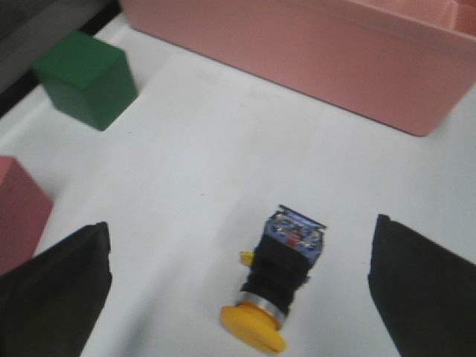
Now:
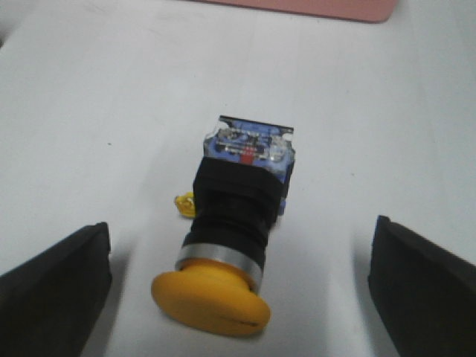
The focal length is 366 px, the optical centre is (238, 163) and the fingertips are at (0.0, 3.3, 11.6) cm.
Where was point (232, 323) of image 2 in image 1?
[261, 344]
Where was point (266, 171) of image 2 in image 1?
[302, 255]
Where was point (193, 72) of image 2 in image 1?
[266, 149]
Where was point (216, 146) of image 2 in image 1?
[273, 228]
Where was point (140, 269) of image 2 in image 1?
[209, 292]
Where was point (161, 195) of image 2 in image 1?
[230, 243]
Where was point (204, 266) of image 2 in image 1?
[251, 308]
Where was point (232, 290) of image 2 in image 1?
[265, 328]
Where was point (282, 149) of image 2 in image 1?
[315, 241]
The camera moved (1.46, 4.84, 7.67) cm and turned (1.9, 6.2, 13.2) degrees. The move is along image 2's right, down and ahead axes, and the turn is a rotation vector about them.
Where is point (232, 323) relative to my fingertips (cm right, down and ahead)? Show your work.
Match in image 1: (261, 344)
Lens distortion: small
Corrected for the turn = (261, 344) rotated by (-1.9, -6.2, -13.2) degrees = (264, 352)
Disparity in x = 264 − 232 = 32 px
Pixels from centre = 264 − 238 = 26 px
Depth = (focal length × move right − pixels from centre × move ahead) ÷ disparity = (366 × 1.46 − 26 × 7.67) ÷ 32 = (534.36 − 199.42) ÷ 32 = 334.94 ÷ 32 = 10.5 cm
Right of the camera = (x − centre x) × depth ÷ focal length = (232 − 238) × 10.5 ÷ 366 = -0.2 cm
Down from the camera = (y − centre y) × depth ÷ focal length = (323 − 163) × 10.5 ÷ 366 = 4.6 cm
Offset = (right, down, depth) − fingertips = (-0.2, 4.6, 10.5) − (0.0, 3.3, 11.6) = (-0.2, 1.3, -1.1) cm
Between the fingers? yes
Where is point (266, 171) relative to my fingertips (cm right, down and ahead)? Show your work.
Match in image 1: (302, 255)
Lens distortion: small
Corrected for the turn = (302, 255) rotated by (-1.9, -6.2, -13.2) degrees = (283, 254)
Disparity in y = 254 − 171 = 83 px
Pixels from centre = 254 − 163 = 91 px
Depth = (focal length × move down − pixels from centre × move ahead) ÷ disparity = (366 × 4.84 − 91 × 7.67) ÷ 83 = (1771.44 − 697.97) ÷ 83 = 1073.47 ÷ 83 = 12.9 cm
Right of the camera = (x − centre x) × depth ÷ focal length = (266 − 238) × 12.9 ÷ 366 = 1.0 cm
Down from the camera = (y − centre y) × depth ÷ focal length = (171 − 163) × 12.9 ÷ 366 = 0.3 cm
Offset = (right, down, depth) − fingertips = (1.0, 0.3, 12.9) − (0.0, 3.3, 11.6) = (1.0, -3.0, 1.3) cm
Between the fingers? no
